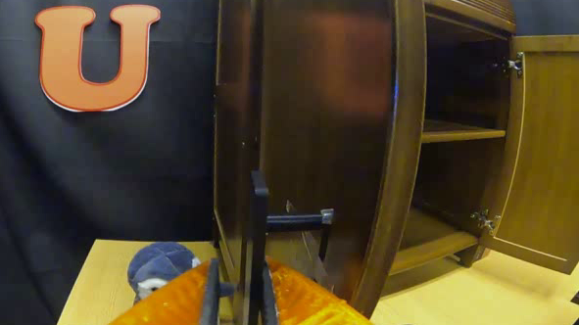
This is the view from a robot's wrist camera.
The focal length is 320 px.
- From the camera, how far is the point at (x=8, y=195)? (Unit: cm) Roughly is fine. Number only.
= 56
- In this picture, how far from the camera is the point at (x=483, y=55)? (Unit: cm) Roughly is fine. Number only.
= 55
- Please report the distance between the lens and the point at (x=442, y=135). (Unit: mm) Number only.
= 447
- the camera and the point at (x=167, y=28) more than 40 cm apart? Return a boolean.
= true
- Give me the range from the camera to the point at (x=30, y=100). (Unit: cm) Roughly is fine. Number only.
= 53
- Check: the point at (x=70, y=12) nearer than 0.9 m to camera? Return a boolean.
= true
